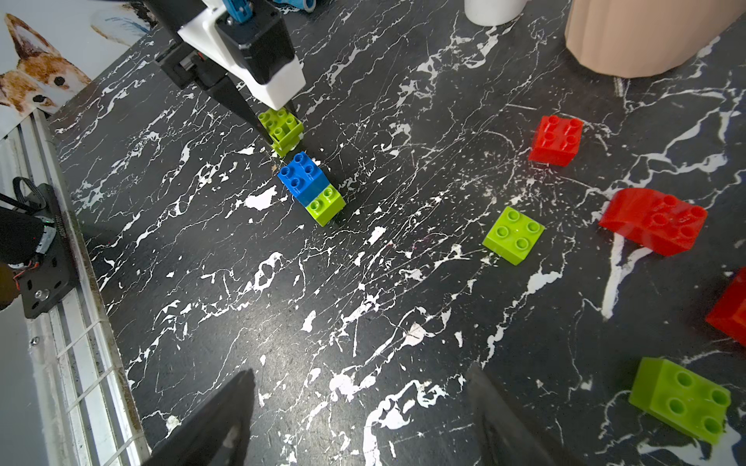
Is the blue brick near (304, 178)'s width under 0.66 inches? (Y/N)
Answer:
N
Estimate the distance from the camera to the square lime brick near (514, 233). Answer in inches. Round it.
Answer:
8
